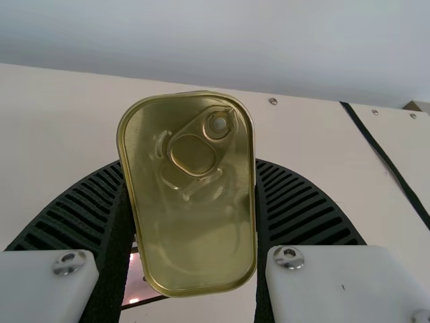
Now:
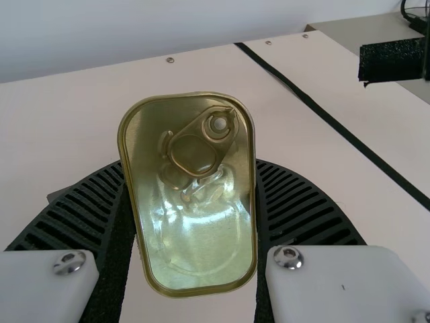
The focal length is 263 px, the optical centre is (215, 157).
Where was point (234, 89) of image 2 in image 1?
[335, 160]
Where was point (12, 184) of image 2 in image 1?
hidden
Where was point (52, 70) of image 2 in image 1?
[146, 71]
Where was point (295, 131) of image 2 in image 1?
[398, 239]
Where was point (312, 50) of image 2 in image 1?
[419, 134]
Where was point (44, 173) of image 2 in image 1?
hidden
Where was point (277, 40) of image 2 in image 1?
[385, 111]
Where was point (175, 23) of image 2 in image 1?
[289, 61]
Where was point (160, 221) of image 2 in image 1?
moved
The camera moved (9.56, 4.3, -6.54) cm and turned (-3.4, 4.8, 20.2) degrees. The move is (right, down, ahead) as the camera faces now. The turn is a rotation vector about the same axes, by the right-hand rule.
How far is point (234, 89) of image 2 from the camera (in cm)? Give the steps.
In image 1: (335, 160)
Lens distortion: small
With the camera's turn undone = (335, 160) rotated by (3.4, -4.8, -20.2) degrees = (302, 108)
Parallax in x = 302 - 234 = 68 px
Pixels from centre = 302 - 215 = 87 px
Depth = (focal length · move right - pixels from centre · move ahead) / parallax = (263 · 9.56 - 87 · (-6.54)) / 68 = (2514.28 - (-568.98)) / 68 = 3083.26 / 68 = 45.3 cm
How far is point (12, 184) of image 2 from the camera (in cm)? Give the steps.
In image 1: hidden, so can't triangulate
Depth by eye ≈ 26.9 cm
